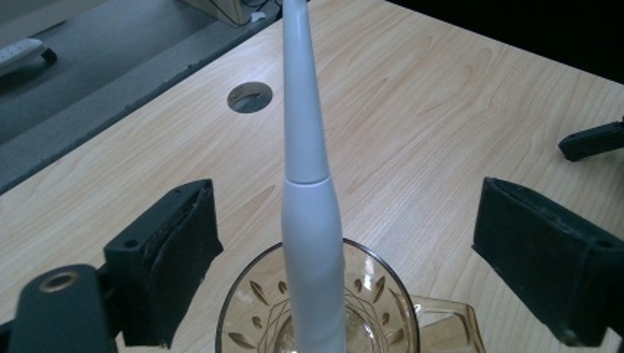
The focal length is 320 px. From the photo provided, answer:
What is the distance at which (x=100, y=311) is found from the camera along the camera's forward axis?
0.169 feet

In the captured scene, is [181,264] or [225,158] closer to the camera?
[181,264]

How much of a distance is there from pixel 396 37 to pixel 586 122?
21.6 centimetres

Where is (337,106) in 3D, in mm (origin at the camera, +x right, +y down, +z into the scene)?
(26, -72, 328)

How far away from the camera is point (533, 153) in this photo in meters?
0.28

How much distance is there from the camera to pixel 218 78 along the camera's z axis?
366mm

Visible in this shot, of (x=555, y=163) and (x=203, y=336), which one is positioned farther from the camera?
(x=555, y=163)

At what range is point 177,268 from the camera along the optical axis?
0.240 ft

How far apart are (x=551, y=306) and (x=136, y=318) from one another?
89mm

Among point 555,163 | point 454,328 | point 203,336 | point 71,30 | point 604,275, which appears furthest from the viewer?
point 71,30

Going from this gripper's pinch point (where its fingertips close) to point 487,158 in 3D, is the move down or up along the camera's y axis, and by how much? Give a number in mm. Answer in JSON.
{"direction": "up", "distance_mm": 24}

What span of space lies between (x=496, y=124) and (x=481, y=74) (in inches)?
2.90

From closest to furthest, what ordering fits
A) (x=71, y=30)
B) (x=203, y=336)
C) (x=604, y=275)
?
(x=604, y=275) < (x=203, y=336) < (x=71, y=30)

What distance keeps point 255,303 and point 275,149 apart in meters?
0.18

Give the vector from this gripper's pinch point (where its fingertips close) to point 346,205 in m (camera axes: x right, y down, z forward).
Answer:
(0.019, 0.016, 0.149)

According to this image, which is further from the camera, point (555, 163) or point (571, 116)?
point (571, 116)

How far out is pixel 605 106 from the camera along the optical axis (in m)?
0.31

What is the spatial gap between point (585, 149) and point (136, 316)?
328 mm

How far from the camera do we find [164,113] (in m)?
0.34

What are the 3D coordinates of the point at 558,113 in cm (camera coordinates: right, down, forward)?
(23.7, -6.0, 30.4)

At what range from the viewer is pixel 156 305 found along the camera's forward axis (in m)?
0.07

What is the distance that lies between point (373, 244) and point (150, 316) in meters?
0.20

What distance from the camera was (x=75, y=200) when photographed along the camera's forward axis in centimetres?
28.3

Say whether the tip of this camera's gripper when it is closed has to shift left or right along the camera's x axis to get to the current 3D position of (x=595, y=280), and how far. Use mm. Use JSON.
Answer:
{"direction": "right", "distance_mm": 45}

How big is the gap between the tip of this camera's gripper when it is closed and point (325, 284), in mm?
35

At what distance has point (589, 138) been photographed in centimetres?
25.2

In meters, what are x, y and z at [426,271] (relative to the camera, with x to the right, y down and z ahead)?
(0.081, 0.068, 0.228)
